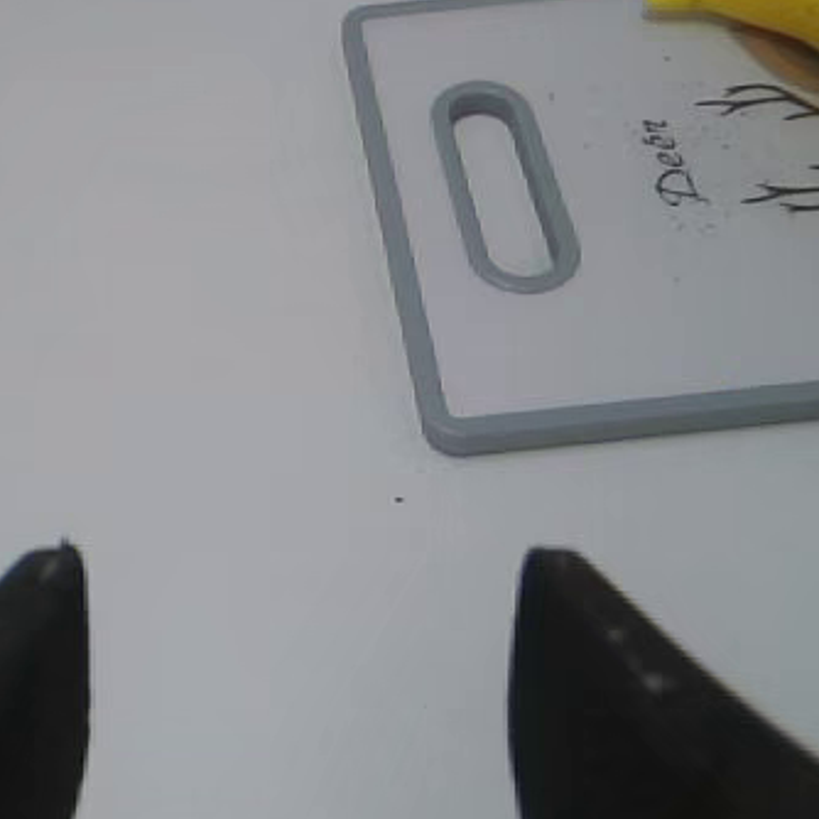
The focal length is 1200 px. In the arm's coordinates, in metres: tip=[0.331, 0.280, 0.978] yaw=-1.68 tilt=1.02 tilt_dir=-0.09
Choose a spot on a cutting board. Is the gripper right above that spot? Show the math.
Cutting board: pixel (648, 221)
Going straight down, the gripper lands: below the image
Error right in the image ≈ 0.127 m
Error up in the image ≈ 0.254 m
Image right, in the arm's axes = (cos(yaw), sin(yaw)) = (cos(-1.68), sin(-1.68)) = (-0.109, -0.994)
Image up, in the arm's axes = (-sin(yaw), cos(yaw)) = (0.994, -0.109)
Move = error right × image right + error up × image up = 0.127 × (-0.109, -0.994) + 0.254 × (0.994, -0.109) = (0.239, -0.154) m
Goal = tip + move = (0.331, 0.280) + (0.239, -0.154) = (0.570, 0.126) m
Length of the move = √(0.239² + (-0.154)²) = 0.284 m
Lined up (within 0.02 m)? 0.284 ≥ 0.02, so no
